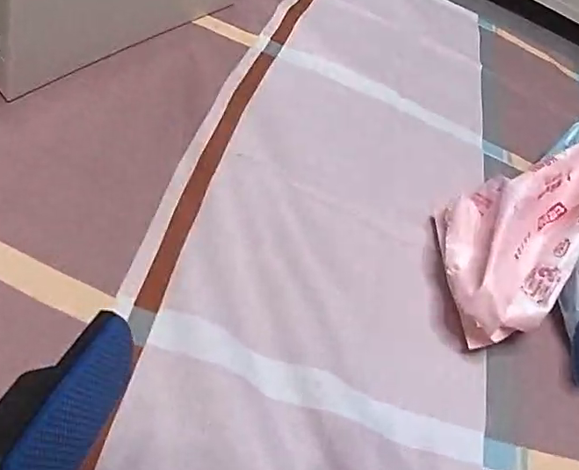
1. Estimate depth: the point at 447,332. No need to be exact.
approx. 235 mm
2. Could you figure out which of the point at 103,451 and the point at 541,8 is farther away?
the point at 541,8
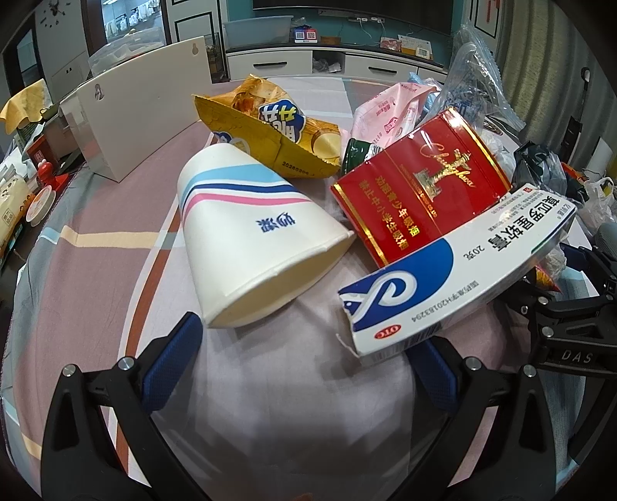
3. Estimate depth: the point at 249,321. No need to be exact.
approx. 98 mm
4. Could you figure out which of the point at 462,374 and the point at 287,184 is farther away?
the point at 287,184
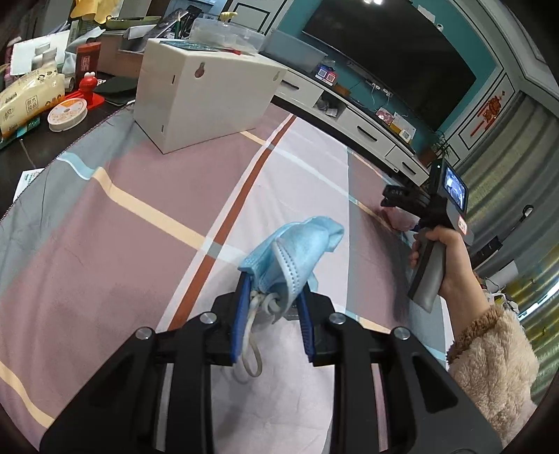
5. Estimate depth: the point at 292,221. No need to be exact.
approx. 247 mm
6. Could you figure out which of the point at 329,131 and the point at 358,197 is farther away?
the point at 329,131
